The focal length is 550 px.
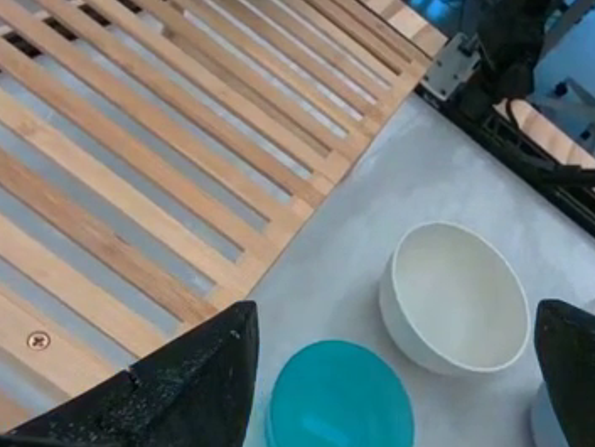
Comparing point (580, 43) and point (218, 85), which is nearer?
point (218, 85)

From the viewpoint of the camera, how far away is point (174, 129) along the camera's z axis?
0.33 meters

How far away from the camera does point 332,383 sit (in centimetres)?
45.0

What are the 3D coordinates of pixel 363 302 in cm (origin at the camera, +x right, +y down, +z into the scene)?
(6.6, 7.9, 53.8)

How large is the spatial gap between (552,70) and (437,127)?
2.68 m

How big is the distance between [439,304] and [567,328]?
0.49m

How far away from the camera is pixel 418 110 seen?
2.499 ft

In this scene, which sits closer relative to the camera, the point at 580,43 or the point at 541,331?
the point at 541,331

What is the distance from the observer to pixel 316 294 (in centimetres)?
52.1

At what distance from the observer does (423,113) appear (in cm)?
76.2

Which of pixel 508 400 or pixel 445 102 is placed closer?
pixel 508 400

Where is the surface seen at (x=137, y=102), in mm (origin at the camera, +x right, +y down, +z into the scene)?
(-92, -70, 328)

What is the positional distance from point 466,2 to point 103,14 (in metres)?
2.78

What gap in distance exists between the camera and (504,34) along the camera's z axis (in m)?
0.64

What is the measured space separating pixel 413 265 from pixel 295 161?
0.771 ft

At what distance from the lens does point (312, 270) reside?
1.760 ft

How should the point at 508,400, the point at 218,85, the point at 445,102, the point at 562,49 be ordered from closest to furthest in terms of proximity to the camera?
the point at 218,85, the point at 508,400, the point at 445,102, the point at 562,49

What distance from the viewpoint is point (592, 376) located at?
0.08 m

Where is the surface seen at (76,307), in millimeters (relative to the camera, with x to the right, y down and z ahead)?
(-98, 38, 253)

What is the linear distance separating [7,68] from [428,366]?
38.4 centimetres

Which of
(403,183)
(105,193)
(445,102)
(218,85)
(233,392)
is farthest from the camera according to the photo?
(445,102)

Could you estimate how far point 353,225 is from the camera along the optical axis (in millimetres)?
592

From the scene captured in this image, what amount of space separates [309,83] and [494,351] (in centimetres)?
30.1
